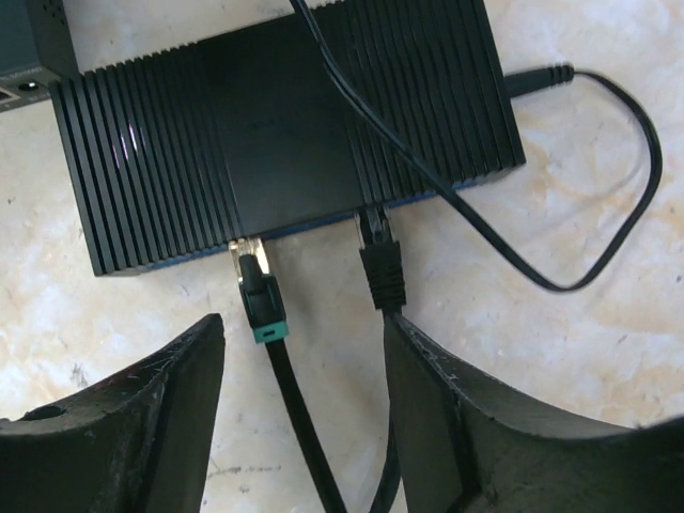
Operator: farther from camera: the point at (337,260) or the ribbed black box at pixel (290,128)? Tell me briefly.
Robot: The point at (337,260), I'd say.
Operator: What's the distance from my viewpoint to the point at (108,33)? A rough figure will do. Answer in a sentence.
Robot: It's roughly 0.17 m from the lens.
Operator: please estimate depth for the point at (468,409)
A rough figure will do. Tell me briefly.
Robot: About 0.08 m.
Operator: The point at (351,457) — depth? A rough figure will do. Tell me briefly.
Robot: 0.17 m.
